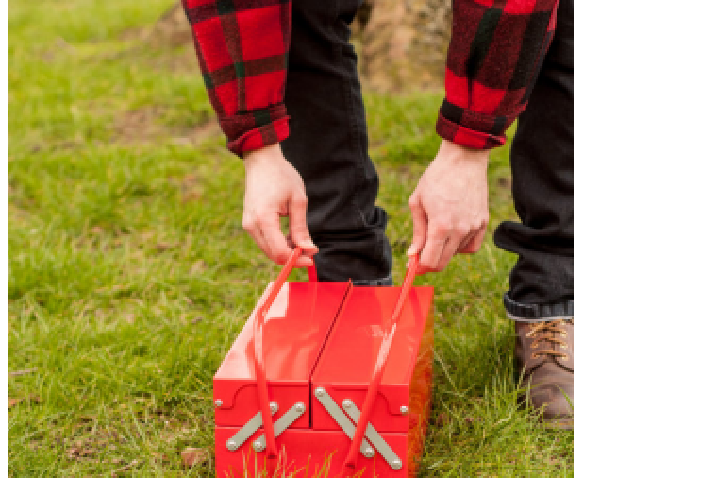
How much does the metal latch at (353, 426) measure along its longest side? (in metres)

0.12 m

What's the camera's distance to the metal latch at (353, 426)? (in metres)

1.55 m

